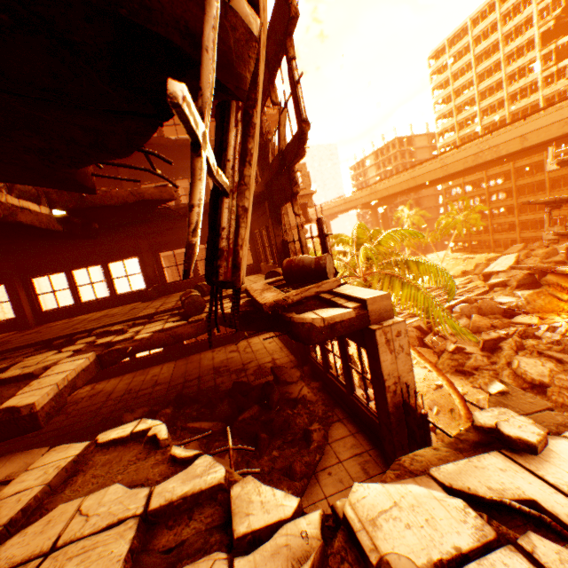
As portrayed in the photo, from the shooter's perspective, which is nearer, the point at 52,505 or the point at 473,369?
the point at 52,505

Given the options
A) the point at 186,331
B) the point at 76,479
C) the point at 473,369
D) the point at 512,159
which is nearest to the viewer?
the point at 76,479

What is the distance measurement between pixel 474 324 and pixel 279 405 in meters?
22.1

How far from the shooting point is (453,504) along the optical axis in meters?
1.31

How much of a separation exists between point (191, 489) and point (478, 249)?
232ft

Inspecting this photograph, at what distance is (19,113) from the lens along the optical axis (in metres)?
1.54

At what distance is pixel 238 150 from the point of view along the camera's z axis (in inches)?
59.1

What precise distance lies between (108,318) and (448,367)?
19.5 meters

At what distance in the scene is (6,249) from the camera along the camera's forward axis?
26.4ft

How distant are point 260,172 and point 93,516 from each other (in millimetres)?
8596

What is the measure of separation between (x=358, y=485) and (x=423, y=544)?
381 mm

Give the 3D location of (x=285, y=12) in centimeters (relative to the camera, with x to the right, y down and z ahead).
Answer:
(2, -489, 512)

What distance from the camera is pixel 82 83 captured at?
3.84ft

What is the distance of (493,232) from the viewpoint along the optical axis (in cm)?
5525

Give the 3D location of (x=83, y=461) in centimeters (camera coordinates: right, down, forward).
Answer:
(-227, 201, 321)

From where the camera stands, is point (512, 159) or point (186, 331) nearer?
point (186, 331)

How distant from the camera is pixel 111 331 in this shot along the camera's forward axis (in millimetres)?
7316

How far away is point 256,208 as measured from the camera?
9.95 m

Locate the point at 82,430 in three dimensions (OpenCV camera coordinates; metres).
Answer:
(-6.03, 4.41, 8.52)

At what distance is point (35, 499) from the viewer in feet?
8.22

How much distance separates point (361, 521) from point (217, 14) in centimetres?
205

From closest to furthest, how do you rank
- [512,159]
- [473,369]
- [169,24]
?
1. [169,24]
2. [473,369]
3. [512,159]

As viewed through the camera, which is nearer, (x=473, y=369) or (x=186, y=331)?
(x=186, y=331)
